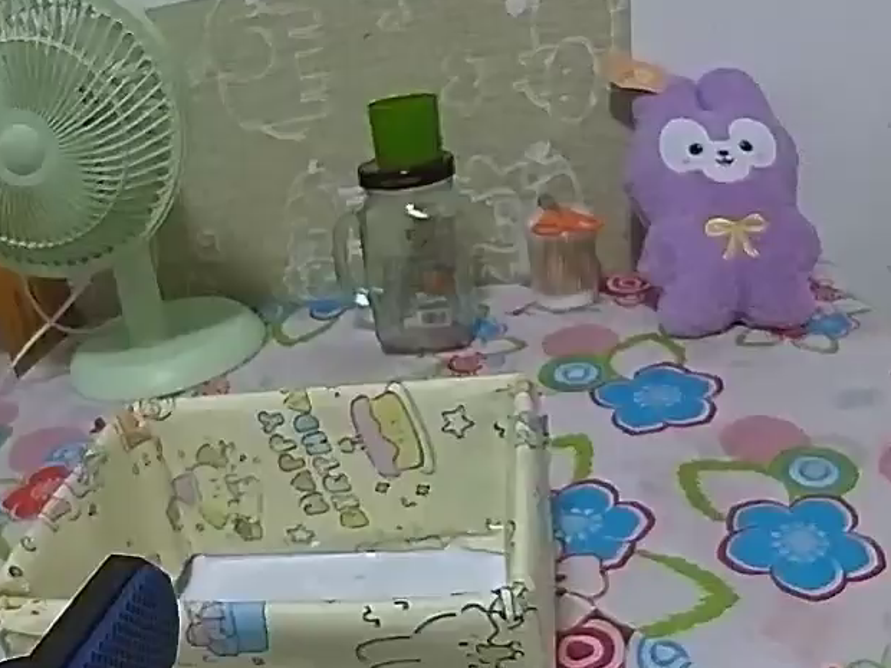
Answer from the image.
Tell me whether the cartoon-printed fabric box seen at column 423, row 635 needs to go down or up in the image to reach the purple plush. up
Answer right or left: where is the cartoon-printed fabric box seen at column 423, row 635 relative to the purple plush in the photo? left
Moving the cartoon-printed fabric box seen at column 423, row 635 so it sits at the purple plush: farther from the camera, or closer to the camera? farther
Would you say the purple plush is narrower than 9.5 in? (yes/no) Yes.
